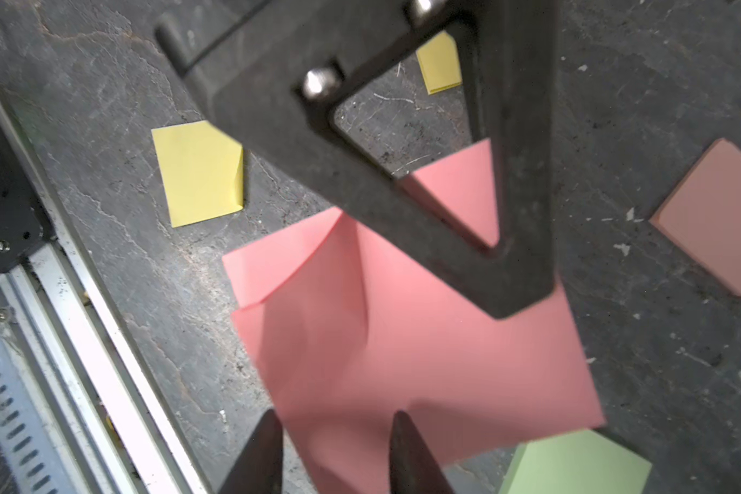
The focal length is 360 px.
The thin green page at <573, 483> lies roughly 10 in from the fingertips.
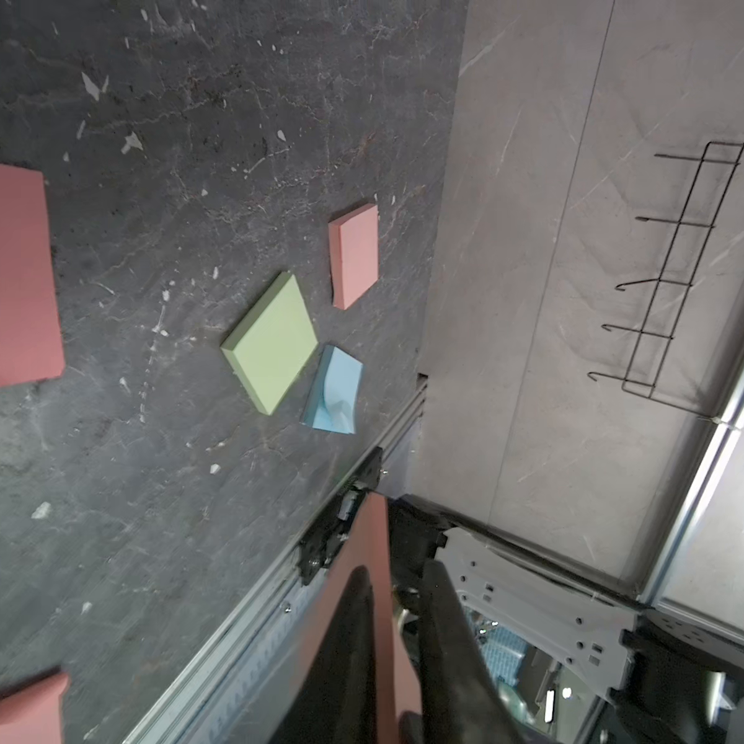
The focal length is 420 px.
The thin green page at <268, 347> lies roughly 10 in from the fingertips.
